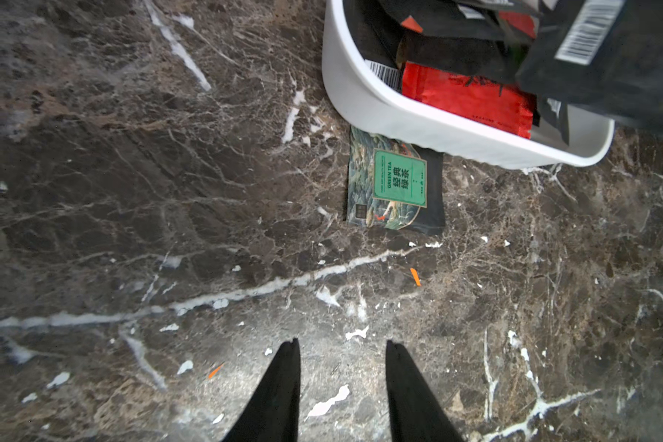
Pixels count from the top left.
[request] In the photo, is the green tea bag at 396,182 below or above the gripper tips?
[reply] Above
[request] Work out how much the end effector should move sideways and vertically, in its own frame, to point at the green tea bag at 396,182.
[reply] Right by 3.6 centimeters; up by 2.1 centimeters
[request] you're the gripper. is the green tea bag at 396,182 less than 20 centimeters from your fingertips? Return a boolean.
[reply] True
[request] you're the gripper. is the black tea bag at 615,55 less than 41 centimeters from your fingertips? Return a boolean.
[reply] True
